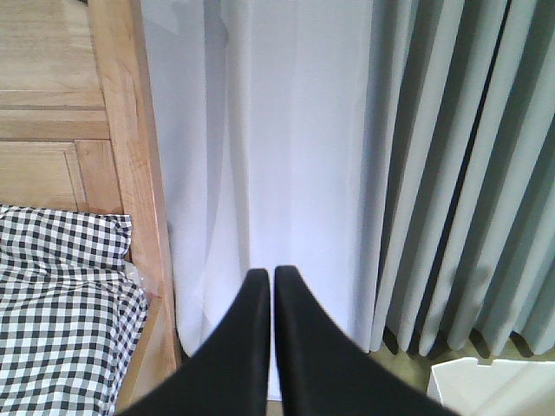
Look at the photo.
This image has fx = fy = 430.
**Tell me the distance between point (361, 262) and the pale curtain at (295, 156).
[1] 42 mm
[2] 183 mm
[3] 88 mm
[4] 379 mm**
4

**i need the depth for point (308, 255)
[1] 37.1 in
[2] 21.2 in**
1

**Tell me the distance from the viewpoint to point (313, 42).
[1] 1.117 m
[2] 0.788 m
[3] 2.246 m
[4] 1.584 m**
2

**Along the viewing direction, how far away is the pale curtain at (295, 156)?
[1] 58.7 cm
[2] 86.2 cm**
2

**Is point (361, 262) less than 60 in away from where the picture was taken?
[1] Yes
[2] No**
1

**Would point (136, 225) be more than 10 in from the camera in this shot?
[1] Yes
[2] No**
1

